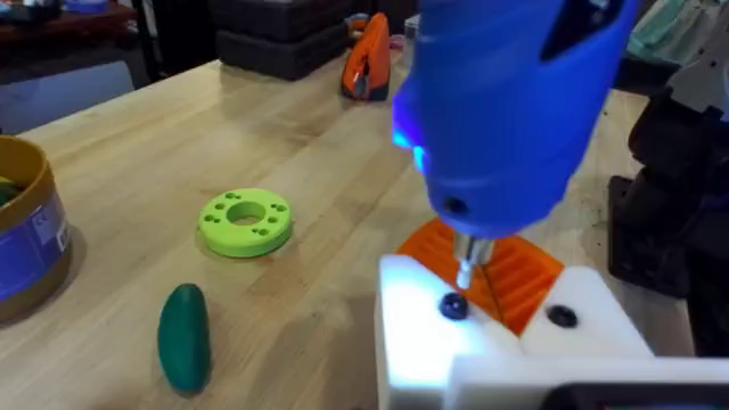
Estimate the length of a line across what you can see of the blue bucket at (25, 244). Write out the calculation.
Physical span: about 12.8 cm
Edge pixels: (37, 146), (37, 306)
Span in pixels = 306 - 146 = 160 px
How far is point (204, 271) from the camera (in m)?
0.37
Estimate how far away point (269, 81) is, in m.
0.73
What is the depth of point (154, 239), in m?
0.40
